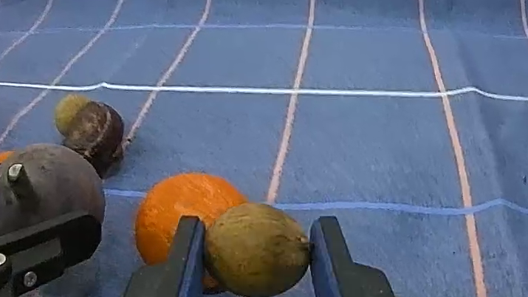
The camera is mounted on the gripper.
In this wrist-camera image, is the small brown-green fruit near (255, 248) farther from the camera than the orange near (184, 195) or closer to it?

Closer

Is the width of the small brown-green fruit near (255, 248) larger than 50 millimetres? Answer yes or no.

No

